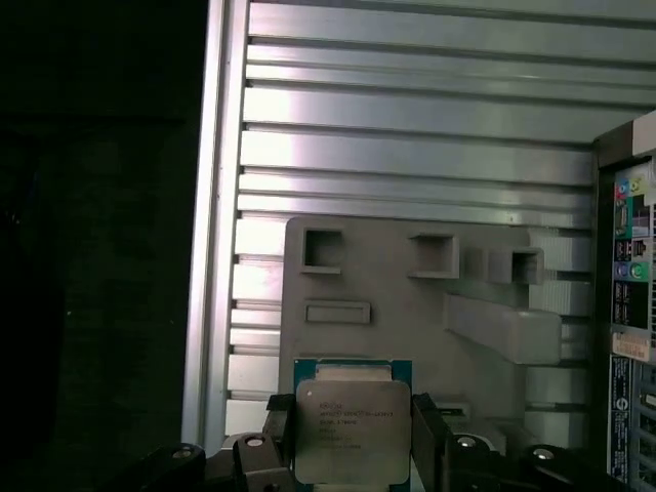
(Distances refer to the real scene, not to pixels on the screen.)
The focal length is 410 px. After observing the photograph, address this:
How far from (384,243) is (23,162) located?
1163mm

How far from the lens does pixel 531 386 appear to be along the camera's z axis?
36.4 centimetres

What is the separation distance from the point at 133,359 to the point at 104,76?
83.2 cm

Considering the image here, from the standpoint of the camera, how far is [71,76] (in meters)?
1.184

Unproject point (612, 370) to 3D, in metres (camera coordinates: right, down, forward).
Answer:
(0.248, 0.104, 0.348)

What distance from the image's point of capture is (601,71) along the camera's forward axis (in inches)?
14.72

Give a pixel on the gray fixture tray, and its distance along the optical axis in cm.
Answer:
(410, 308), 35.7 cm

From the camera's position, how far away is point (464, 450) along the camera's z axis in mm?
108

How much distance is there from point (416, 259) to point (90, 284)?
3.662 feet

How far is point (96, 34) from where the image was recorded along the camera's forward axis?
119.1 centimetres

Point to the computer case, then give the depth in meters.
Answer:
(627, 308), 0.332 meters

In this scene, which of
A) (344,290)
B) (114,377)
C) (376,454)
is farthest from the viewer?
(114,377)

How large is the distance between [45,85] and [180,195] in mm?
516

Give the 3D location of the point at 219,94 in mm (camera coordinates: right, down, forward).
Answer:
(-96, -141, 367)

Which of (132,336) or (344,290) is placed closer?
(344,290)

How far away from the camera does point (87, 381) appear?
1.157 meters

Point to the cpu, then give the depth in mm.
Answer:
[352, 428], 147 mm

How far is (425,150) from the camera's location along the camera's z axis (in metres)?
0.368

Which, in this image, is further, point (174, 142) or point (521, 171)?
point (174, 142)

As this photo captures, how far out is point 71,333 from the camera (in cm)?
116.1
